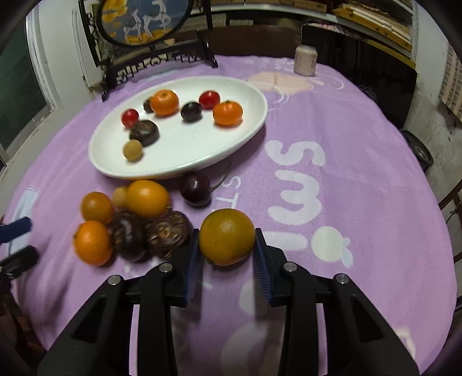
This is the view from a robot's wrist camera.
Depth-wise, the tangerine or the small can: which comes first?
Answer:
The tangerine is the nearer one.
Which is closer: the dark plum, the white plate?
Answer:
the dark plum
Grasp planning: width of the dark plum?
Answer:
Roughly 2.8 cm.
